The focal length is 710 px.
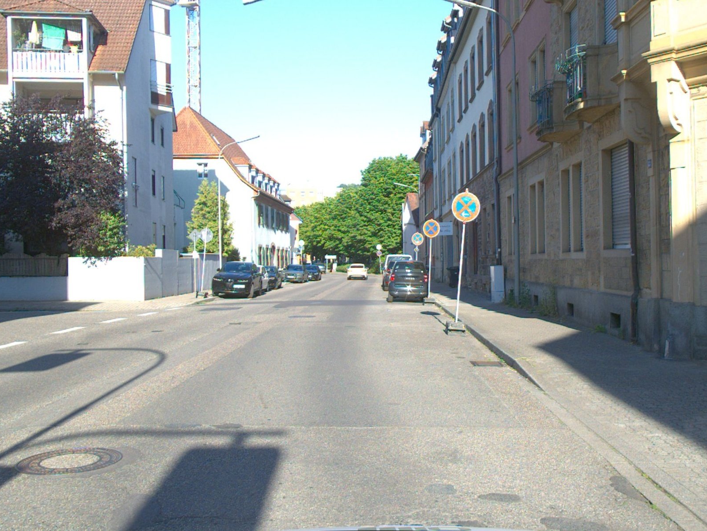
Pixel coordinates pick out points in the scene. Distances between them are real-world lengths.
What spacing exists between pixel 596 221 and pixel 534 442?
8476 millimetres

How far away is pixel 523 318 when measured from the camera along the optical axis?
16.9 metres

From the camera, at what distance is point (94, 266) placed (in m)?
28.8

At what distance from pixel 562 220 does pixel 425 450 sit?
11.5 m

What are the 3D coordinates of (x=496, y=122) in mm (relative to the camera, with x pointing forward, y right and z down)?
(25066, 5041, -4816)

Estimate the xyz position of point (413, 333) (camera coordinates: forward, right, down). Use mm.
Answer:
(15624, 1314, 1431)

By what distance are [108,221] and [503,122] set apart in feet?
51.4

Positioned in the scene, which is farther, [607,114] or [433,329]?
[433,329]

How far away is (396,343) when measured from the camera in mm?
14075

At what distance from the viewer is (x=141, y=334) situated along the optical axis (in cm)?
1693

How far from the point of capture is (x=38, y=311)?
25461mm

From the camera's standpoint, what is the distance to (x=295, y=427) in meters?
7.43

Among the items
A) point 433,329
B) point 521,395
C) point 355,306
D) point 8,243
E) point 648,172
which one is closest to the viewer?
point 521,395

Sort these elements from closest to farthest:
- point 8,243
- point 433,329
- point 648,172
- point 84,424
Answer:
point 84,424, point 648,172, point 433,329, point 8,243

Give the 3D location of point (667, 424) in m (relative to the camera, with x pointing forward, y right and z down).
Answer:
(7.04, 3.14, 1.51)

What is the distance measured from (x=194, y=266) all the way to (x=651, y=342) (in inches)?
1140

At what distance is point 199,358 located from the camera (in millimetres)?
12547

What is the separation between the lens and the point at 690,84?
9.76 metres

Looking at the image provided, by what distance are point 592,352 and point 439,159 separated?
3719 centimetres

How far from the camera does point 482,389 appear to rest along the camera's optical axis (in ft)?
30.5

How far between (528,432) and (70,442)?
4.52 m

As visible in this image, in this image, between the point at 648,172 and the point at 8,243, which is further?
the point at 8,243

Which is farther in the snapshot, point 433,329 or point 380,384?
point 433,329
